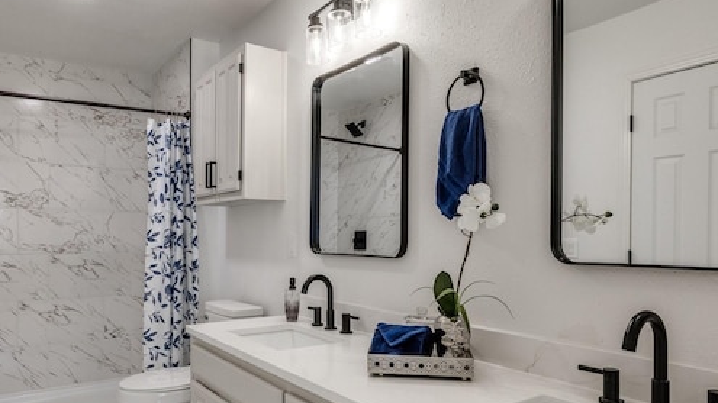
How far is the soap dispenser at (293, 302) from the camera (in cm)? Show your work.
Endpoints: (292, 277), (292, 322)
True span ~ 20.9 cm
Apparent span = 322 - 277 = 45 px
Focal length ~ 510 px
Depth = focal length * true span / apparent span = 510 * 20.9 / 45 = 236.9 cm
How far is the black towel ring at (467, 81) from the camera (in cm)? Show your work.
Endpoints: (478, 67), (446, 111)
True span ~ 17.8 cm
Apparent span = sqrt((478 - 446)**2 + (111 - 67)**2) = 54 px
Depth = focal length * true span / apparent span = 510 * 17.8 / 54 = 168.1 cm
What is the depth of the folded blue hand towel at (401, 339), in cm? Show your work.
Endpoints: (371, 338), (435, 341)
True span ~ 18.3 cm
Apparent span = sqrt((435 - 371)**2 + (341 - 338)**2) = 64 px
Depth = focal length * true span / apparent span = 510 * 18.3 / 64 = 145.8 cm
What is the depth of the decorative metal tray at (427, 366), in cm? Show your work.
Endpoints: (366, 363), (474, 369)
True span ~ 30.3 cm
Apparent span = sqrt((474 - 366)**2 + (369 - 363)**2) = 108 px
Depth = focal length * true span / apparent span = 510 * 30.3 / 108 = 143.1 cm
